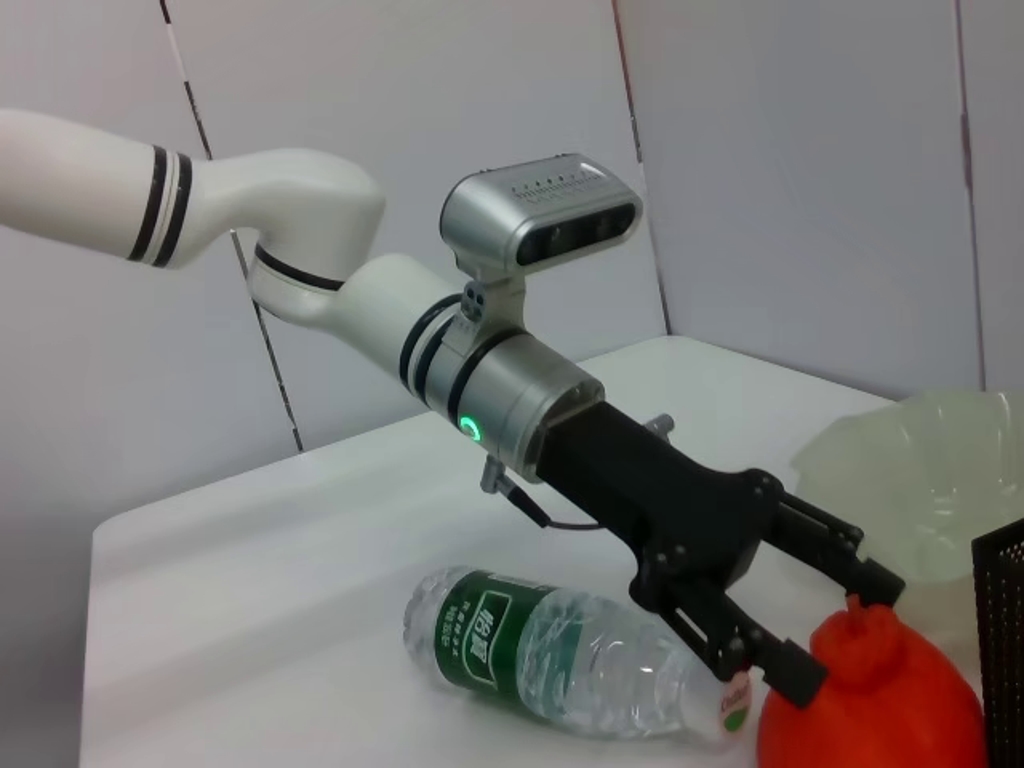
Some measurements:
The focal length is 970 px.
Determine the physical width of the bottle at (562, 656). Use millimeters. 63
